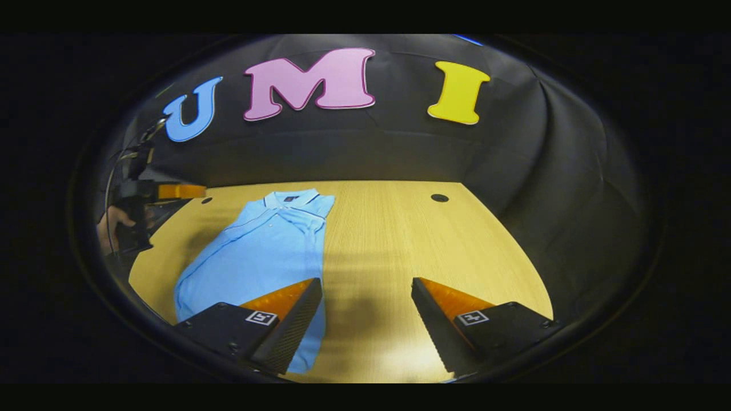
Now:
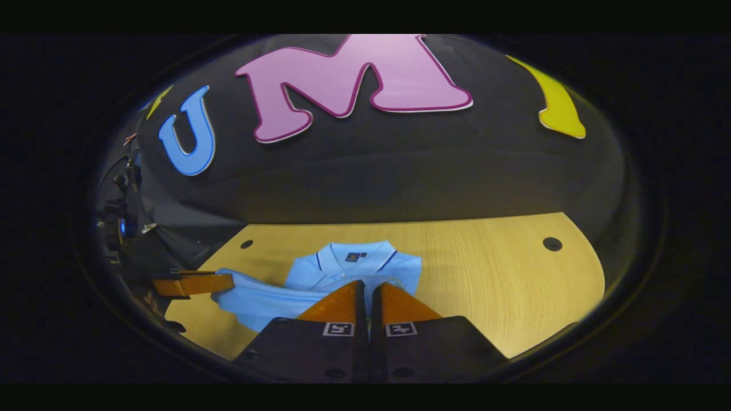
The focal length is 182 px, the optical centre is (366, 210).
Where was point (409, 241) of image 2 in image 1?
[329, 189]
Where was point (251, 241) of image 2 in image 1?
[211, 198]
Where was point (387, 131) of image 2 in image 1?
[321, 117]
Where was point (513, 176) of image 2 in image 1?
[408, 150]
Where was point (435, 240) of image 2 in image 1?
[347, 190]
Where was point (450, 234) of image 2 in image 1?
[359, 188]
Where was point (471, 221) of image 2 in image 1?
[377, 182]
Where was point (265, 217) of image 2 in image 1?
[226, 178]
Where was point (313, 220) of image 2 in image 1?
[263, 178]
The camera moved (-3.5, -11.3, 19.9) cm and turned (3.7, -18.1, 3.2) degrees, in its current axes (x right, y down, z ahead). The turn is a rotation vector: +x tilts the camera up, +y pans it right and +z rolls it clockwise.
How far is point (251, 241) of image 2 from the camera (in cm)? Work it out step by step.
Same point in image 1: (211, 198)
Lens distortion: too large to triangulate
Depth by eye ≈ 58.0 cm
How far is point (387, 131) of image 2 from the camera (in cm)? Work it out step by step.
Same point in image 1: (321, 117)
Lens distortion: too large to triangulate
Depth by eye ≈ 31.6 cm
